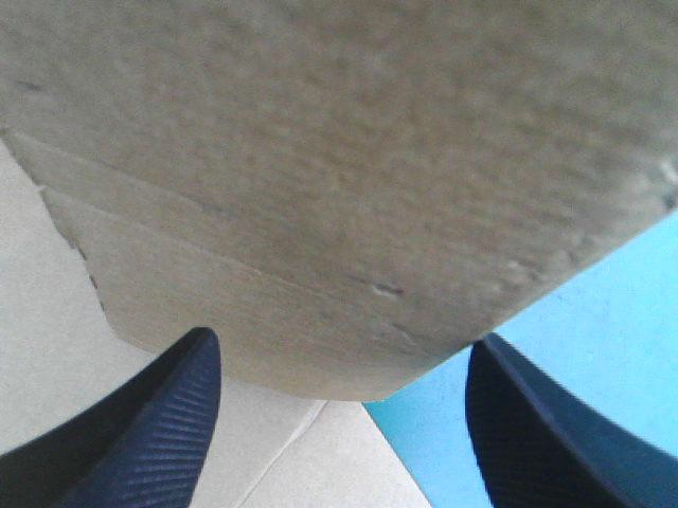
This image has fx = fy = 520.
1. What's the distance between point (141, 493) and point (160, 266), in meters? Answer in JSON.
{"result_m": 0.056}
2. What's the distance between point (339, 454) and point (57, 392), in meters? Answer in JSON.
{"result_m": 0.122}
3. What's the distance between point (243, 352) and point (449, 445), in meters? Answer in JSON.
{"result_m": 0.112}
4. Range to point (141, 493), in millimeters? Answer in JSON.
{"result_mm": 78}
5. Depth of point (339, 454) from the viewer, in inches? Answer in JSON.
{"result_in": 8.7}
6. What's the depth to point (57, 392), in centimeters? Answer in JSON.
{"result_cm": 22.3}
